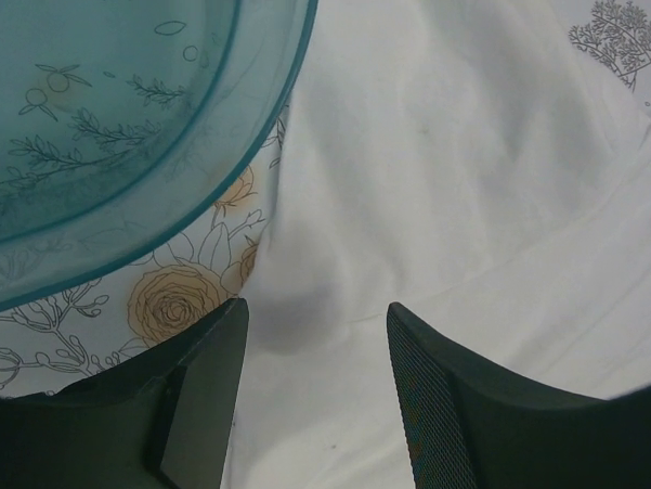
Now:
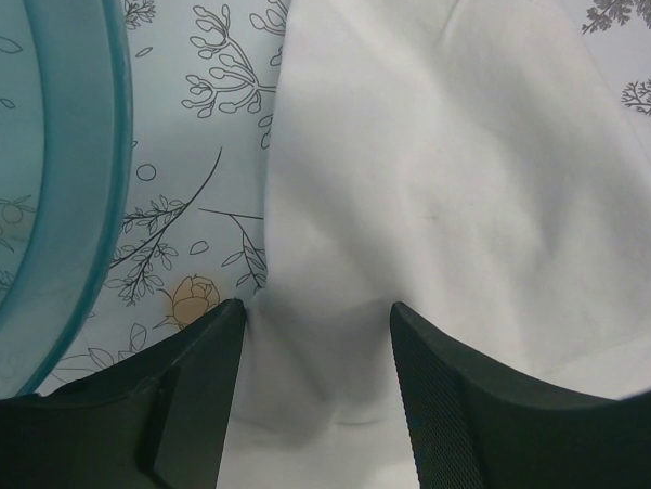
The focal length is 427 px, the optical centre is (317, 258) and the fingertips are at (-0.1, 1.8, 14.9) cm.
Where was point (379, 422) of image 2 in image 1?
[377, 316]
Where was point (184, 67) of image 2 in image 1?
out of view
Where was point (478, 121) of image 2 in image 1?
[461, 49]
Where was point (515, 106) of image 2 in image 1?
[489, 37]
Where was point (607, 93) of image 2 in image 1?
[559, 27]
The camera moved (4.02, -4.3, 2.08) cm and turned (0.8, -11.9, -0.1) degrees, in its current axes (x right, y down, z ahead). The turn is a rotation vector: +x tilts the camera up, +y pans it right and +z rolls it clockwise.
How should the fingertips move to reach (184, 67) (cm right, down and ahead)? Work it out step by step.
Same point in image 1: out of view, so can't triangulate
Estimated depth ~ 13.6 cm
Right of the camera = (x - centre x) * depth / focal length = (184 - 317) * 13.6 / 427 = -4.2 cm
Down from the camera = (y - centre y) * depth / focal length = (67 - 258) * 13.6 / 427 = -6.1 cm
Offset = (right, down, depth) - fingertips = (-4.2, -6.1, 13.6) - (-0.1, 1.8, 14.9) = (-4.1, -7.9, -1.3) cm
Between the fingers? no
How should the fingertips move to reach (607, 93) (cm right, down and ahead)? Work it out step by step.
Same point in image 1: (559, 27)
Lens distortion: small
With the camera's turn undone = (559, 27) rotated by (-0.8, 11.9, 0.1) degrees = (692, -1)
Shift in y = -1 - 93 = -94 px
Pixels from centre = -1 - 258 = -259 px
Depth = (focal length * move down - pixels from centre * move ahead) / shift = (427 * (-4.3) - (-259) * 2.08) / (-94) = (-1836.1 - (-538.72)) / (-94) = -1297.38 / (-94) = 13.8 cm
Right of the camera = (x - centre x) * depth / focal length = (607 - 317) * 13.8 / 427 = 9.4 cm
Down from the camera = (y - centre y) * depth / focal length = (93 - 258) * 13.8 / 427 = -5.3 cm
Offset = (right, down, depth) - fingertips = (9.4, -5.3, 13.8) - (-0.1, 1.8, 14.9) = (9.5, -7.1, -1.1) cm
Between the fingers? no
